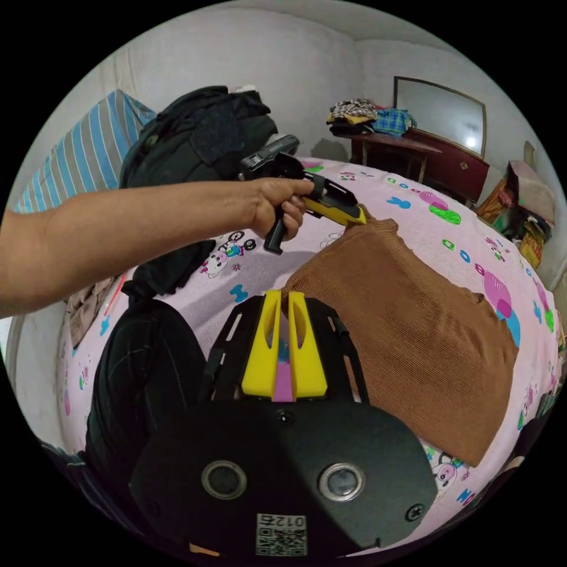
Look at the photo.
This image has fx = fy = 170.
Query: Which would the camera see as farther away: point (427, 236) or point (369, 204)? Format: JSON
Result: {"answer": "point (369, 204)"}
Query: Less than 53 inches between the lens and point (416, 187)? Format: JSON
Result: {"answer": true}
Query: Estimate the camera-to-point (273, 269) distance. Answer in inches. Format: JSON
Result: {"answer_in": 16.2}
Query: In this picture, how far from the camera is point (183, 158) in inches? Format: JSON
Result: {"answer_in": 16.2}
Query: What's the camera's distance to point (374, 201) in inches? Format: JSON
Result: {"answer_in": 20.3}
